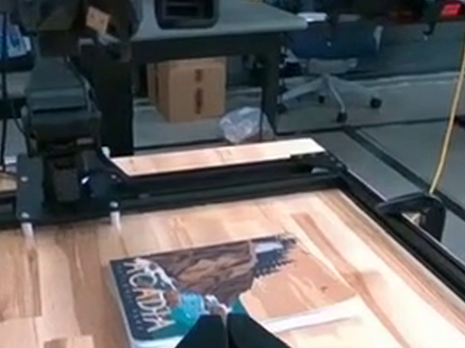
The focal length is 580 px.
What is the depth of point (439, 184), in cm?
262.2
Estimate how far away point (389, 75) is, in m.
3.700
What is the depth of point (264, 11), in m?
1.169
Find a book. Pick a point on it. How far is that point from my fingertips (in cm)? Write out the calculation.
Where the fingertips would meet: pixel (231, 335), depth ≈ 10.9 cm
Book: pixel (257, 276), depth ≈ 59.1 cm
Forward = object depth − fingertip depth = 59.1 − 10.9 = 48.2 cm
Right of the fingertips ≈ 7.3 cm
Down from the fingertips ≈ 2.1 cm
Total distance = √(forward² + right² + down²) = √(48.2² + 7.3² + 2.1²) = 48.8 cm
